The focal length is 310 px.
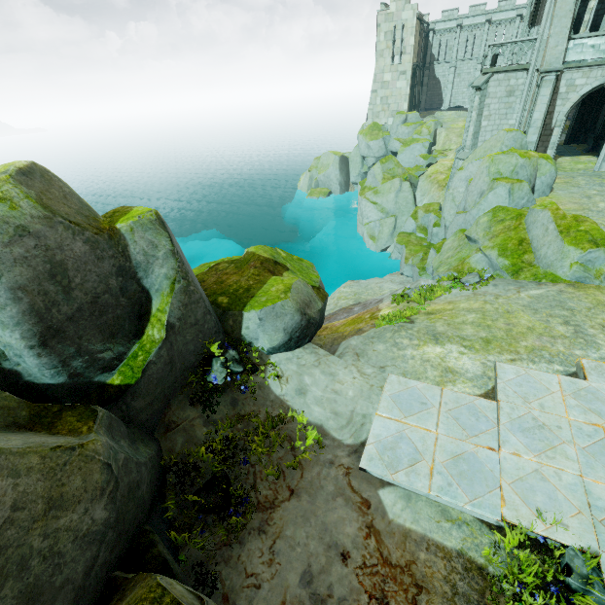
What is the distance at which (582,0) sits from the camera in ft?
77.9

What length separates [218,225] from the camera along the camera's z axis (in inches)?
2739

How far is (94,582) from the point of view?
10.2ft

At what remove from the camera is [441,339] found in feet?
26.8

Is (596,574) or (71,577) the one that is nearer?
(71,577)

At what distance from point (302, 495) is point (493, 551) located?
287 centimetres

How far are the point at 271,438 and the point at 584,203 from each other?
19.2 m

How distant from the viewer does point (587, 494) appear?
483cm

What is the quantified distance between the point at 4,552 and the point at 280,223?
54.3 m

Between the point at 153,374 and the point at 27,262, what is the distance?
7.82ft

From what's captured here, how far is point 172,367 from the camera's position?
5.63m

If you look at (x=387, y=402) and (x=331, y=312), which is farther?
(x=331, y=312)

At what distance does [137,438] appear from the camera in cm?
492

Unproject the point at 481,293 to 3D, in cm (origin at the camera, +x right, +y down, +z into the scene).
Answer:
(581, -30, 1010)

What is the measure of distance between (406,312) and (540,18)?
24743 mm

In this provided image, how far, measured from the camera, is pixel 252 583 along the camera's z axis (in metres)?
4.42

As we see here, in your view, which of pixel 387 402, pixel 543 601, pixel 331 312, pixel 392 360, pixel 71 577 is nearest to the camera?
pixel 71 577

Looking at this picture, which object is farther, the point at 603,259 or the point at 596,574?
the point at 603,259

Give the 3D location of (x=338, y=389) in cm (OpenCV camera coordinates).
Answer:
(80, 196, 700)

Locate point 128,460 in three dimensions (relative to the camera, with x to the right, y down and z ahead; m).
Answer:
(-2.22, 2.02, 3.97)

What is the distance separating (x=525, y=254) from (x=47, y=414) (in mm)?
14528

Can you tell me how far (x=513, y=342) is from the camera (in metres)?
7.90

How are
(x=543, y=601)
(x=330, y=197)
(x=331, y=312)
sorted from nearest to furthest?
1. (x=543, y=601)
2. (x=331, y=312)
3. (x=330, y=197)
